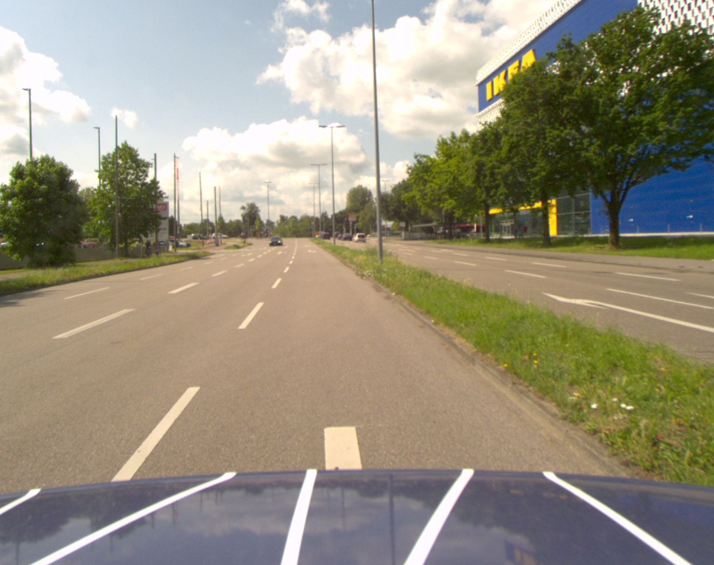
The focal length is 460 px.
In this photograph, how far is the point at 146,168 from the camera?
3991 centimetres

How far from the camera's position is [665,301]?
10.8 metres

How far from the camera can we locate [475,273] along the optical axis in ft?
56.6

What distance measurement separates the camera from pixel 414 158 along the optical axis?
6288 centimetres

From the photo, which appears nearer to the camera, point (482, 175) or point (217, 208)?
point (482, 175)

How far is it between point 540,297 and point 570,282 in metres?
4.03

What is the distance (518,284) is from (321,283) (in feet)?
20.3

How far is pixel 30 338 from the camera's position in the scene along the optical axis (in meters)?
7.94

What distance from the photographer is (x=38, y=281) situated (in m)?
15.7

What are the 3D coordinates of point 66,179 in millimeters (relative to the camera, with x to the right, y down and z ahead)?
(-17332, -6072, 25506)

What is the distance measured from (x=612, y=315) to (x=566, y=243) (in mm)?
33888

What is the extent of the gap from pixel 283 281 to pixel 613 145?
72.0 ft

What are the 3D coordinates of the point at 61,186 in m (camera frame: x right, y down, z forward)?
(-17.73, -5.72, 25.63)

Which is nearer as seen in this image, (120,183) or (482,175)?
(120,183)

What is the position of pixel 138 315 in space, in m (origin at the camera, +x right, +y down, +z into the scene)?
(-4.98, 0.74, 10.13)

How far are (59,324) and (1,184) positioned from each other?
2160 centimetres

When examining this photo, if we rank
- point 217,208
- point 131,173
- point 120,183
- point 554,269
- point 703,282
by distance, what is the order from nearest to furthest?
point 703,282 → point 554,269 → point 120,183 → point 131,173 → point 217,208

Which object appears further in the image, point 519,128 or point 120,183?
point 120,183

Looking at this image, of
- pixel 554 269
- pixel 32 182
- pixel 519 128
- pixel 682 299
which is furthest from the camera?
pixel 519 128

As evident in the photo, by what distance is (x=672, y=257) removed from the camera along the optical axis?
78.8 feet

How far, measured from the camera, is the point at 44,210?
83.5ft

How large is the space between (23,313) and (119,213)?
87.1 feet

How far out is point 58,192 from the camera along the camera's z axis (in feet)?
82.8
